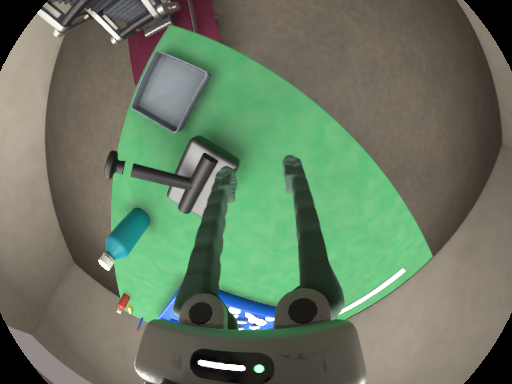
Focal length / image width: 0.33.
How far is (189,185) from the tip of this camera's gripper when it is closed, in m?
0.128

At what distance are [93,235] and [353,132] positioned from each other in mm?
3173

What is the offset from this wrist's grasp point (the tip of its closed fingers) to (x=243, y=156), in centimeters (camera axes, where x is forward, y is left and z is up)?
(13.7, 2.6, 4.6)

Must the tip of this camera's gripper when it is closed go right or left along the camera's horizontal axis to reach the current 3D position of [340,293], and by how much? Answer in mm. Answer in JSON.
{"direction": "right", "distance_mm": 26}

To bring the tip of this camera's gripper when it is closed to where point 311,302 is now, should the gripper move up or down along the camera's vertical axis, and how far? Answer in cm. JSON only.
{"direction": "down", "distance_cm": 5.5}

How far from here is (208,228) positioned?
0.094 m

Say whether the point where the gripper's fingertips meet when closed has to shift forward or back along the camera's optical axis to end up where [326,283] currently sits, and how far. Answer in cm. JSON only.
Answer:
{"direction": "back", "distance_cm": 12.1}

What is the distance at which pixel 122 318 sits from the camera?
2387 millimetres

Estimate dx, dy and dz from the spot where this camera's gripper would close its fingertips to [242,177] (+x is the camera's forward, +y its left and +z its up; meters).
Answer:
(0.157, 0.029, 0.008)

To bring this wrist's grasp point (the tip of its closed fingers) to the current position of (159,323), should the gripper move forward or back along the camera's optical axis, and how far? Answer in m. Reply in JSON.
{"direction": "back", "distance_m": 0.140}

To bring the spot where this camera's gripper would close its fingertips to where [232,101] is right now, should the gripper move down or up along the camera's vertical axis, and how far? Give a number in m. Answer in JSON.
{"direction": "up", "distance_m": 0.135}

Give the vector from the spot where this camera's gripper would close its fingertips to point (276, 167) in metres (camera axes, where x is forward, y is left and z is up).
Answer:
(0.145, -0.035, 0.026)

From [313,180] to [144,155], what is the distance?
1.185 feet

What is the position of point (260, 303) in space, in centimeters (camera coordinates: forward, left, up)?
(57.4, -1.8, -43.9)

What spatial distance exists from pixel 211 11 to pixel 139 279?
1.315 metres

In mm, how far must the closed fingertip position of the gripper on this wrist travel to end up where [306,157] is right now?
167

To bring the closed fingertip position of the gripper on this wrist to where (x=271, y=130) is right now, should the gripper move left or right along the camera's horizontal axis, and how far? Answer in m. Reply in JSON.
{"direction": "right", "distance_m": 0.024}

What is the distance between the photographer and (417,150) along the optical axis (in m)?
0.928

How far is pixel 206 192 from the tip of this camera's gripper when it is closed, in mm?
134

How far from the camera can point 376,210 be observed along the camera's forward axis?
0.358 meters
